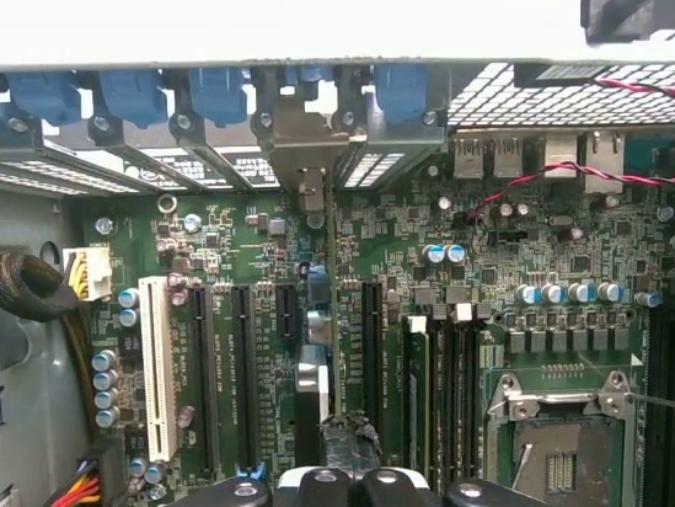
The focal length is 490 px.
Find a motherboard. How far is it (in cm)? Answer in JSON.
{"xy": [432, 314], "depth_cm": 22.0}
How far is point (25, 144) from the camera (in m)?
0.120
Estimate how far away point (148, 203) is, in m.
0.228
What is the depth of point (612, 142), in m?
0.202
